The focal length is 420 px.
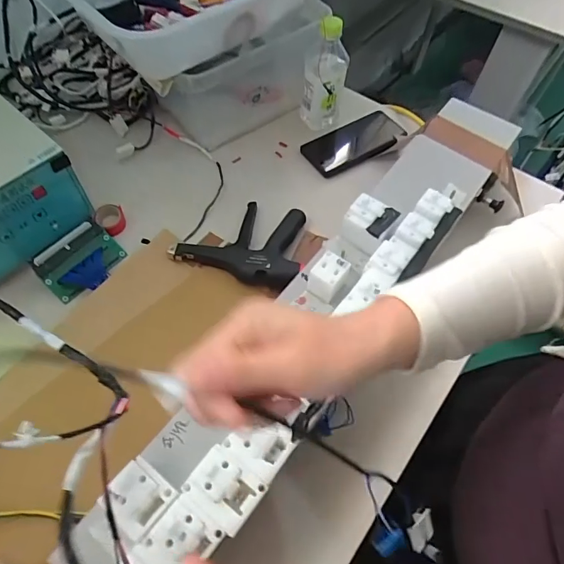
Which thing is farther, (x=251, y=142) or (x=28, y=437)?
(x=251, y=142)

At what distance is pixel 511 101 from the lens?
1.061 m

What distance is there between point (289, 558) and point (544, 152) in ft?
3.629

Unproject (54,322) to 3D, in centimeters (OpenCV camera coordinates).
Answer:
(-31.3, 5.6, 57.3)

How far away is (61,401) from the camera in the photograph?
0.479 meters

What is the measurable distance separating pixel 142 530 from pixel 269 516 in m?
0.155

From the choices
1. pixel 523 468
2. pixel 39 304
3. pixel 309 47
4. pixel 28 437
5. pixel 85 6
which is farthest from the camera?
pixel 309 47

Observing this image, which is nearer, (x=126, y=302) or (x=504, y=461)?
(x=504, y=461)

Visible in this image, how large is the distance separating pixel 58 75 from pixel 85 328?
0.432m

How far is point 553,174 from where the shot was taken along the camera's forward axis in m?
1.063

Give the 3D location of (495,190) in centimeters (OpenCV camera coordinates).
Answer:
(30.3, -13.0, 61.4)

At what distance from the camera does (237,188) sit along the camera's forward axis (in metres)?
0.645

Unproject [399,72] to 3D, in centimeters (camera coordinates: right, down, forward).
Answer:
(68.6, -122.3, 251.7)

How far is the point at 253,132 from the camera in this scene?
0.717 meters

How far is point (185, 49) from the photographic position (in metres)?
0.525

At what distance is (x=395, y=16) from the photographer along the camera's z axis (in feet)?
6.113

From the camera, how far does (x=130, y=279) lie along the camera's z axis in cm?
57.6

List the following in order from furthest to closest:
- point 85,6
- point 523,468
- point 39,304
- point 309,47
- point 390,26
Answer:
point 390,26, point 309,47, point 39,304, point 85,6, point 523,468

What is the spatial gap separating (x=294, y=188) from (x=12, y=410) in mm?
468

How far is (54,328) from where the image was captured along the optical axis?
1.882 feet

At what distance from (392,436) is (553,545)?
0.207 m

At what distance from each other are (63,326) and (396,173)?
20.31 inches

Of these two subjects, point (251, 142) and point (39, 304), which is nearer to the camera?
point (39, 304)
